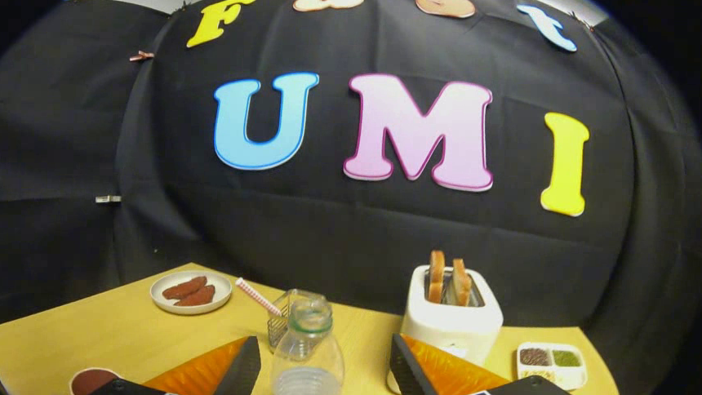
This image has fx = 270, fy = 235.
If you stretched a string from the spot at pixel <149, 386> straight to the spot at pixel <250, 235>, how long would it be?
I get 0.641m.
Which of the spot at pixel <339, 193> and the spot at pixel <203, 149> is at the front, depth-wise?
The spot at pixel <339, 193> is closest.
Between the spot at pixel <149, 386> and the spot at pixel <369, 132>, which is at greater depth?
The spot at pixel <369, 132> is further away.
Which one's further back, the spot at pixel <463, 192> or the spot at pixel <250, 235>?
The spot at pixel <250, 235> is the farther one.
